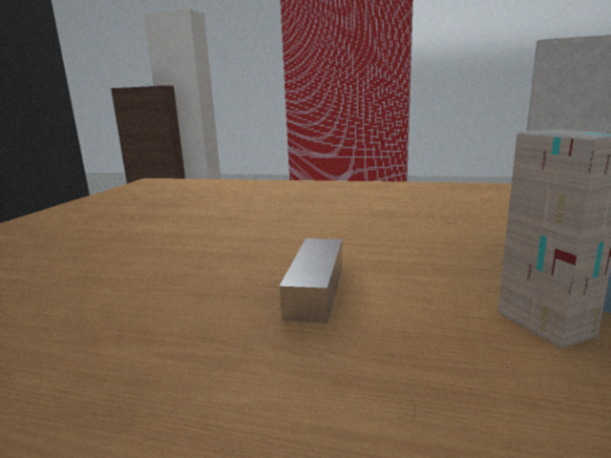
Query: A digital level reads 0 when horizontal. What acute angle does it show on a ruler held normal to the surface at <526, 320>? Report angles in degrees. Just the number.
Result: 0
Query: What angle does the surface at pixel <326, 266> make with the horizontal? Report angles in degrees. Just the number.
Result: 1
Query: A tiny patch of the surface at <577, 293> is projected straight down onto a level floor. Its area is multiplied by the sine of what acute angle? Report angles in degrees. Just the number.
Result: 0
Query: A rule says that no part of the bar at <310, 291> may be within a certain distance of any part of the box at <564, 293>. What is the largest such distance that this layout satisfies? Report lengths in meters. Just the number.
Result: 0.09
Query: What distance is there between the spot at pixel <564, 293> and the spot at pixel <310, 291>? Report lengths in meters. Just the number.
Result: 0.12
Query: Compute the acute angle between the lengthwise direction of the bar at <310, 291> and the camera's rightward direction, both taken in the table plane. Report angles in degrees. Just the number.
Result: 80
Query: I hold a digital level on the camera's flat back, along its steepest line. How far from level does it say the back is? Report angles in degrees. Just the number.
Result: 72
